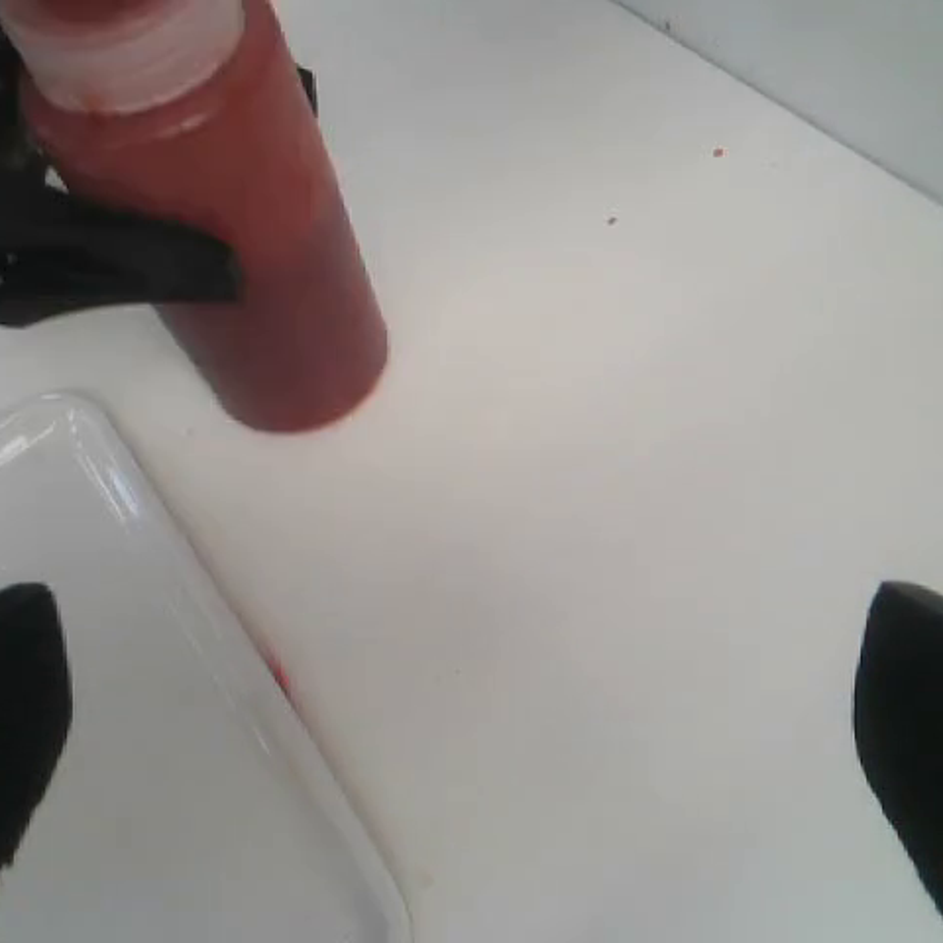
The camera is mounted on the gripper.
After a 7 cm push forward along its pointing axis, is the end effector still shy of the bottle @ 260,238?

Yep.

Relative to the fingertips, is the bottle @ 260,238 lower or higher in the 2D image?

Higher.

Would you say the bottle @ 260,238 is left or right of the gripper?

left

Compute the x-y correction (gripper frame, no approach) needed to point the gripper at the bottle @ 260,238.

4.9 cm to the left / 3.1 cm up.

